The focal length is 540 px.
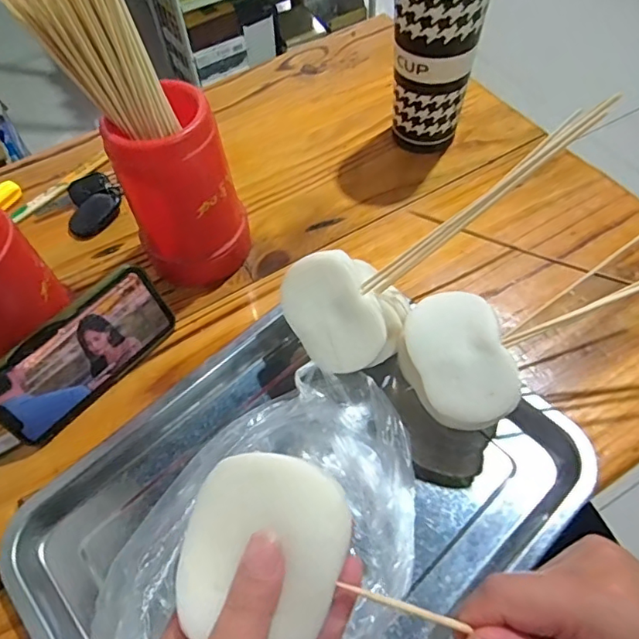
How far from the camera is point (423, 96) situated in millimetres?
511

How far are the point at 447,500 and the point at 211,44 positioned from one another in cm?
144.2

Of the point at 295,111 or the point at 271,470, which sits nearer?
the point at 271,470

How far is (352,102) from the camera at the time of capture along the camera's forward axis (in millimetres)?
621

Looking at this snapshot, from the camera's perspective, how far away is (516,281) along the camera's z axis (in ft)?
1.548

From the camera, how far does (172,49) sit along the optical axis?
155.4 cm

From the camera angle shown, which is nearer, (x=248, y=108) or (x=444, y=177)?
(x=444, y=177)

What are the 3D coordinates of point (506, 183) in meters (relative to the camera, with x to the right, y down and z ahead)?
(0.111, -0.081, 0.323)

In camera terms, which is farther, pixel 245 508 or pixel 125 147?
pixel 125 147

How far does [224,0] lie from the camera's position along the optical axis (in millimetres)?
1392

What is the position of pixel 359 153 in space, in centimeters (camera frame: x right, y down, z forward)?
(4.2, -17.7, 57.2)

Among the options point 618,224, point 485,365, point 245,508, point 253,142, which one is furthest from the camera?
point 253,142

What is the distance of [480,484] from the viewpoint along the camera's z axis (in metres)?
0.385

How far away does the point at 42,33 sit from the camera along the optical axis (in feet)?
1.031

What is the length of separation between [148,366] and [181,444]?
75 mm

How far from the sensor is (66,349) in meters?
0.397

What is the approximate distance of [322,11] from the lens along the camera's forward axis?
1.772 meters

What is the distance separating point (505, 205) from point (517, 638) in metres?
0.398

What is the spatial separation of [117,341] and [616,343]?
401mm

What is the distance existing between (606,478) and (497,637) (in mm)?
205

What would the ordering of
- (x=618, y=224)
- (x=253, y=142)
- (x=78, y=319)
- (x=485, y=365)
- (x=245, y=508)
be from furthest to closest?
(x=253, y=142), (x=618, y=224), (x=78, y=319), (x=485, y=365), (x=245, y=508)

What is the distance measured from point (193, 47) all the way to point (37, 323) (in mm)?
1280

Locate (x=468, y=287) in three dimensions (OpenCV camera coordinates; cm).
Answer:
(13.1, -2.9, 47.8)
